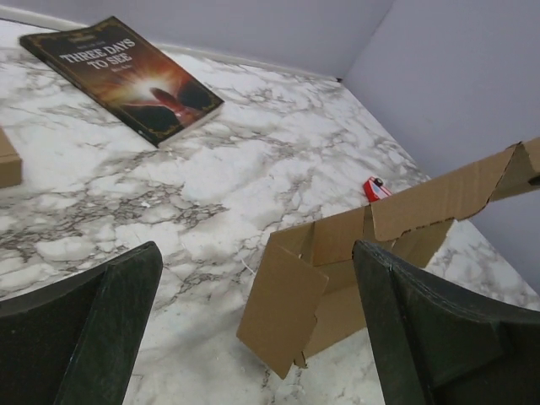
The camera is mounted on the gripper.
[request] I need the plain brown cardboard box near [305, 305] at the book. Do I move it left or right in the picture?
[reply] left
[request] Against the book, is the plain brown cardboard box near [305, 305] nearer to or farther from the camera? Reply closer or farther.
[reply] closer
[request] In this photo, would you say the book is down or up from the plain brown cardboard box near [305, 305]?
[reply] up
